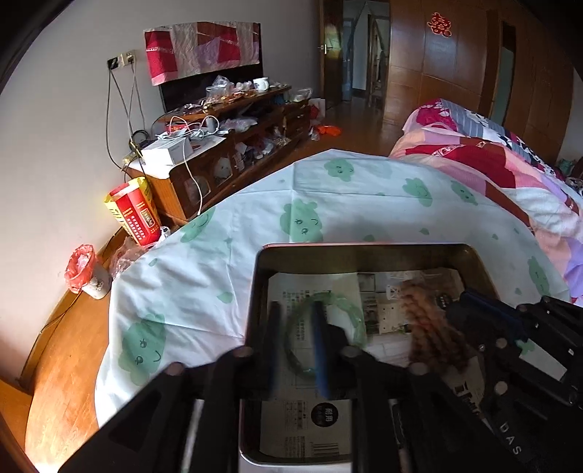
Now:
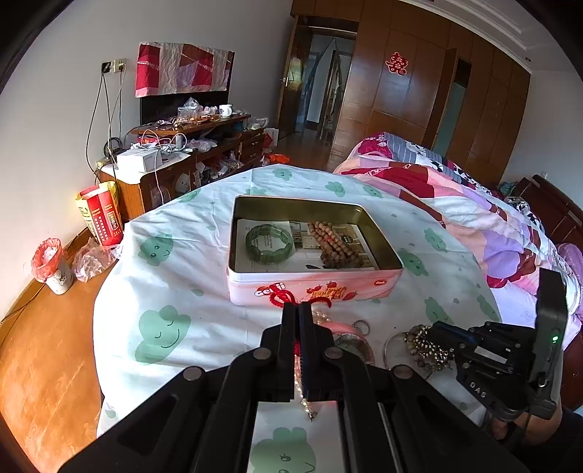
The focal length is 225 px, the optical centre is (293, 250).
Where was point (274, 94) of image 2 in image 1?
[314, 63]
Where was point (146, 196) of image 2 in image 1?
[180, 189]
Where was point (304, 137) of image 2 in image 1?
[353, 106]
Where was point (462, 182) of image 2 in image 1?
[532, 162]
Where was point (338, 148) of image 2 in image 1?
[391, 116]
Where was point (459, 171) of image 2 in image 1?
[523, 146]
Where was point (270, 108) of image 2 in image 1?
[312, 77]
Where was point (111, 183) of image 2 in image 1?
[141, 178]
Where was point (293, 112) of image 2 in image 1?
[337, 81]
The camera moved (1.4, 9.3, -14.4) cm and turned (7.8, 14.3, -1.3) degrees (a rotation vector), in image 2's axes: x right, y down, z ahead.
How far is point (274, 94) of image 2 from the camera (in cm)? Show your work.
In image 1: (314, 63)
Lens distortion: too large to triangulate
Depth by eye: about 244.6 cm
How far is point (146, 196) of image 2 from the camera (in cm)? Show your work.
In image 1: (180, 189)
Lens distortion: too large to triangulate
Depth by eye: about 90.3 cm
